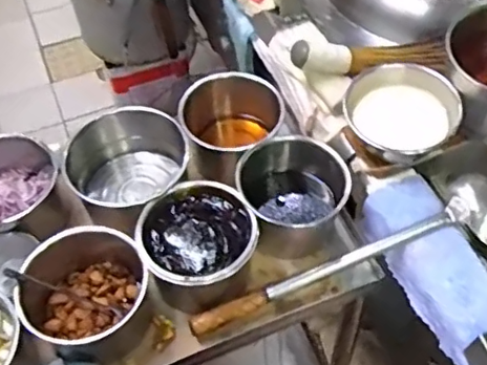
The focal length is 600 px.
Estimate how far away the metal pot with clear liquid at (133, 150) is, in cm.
89.4
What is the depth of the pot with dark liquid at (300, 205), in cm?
88.5
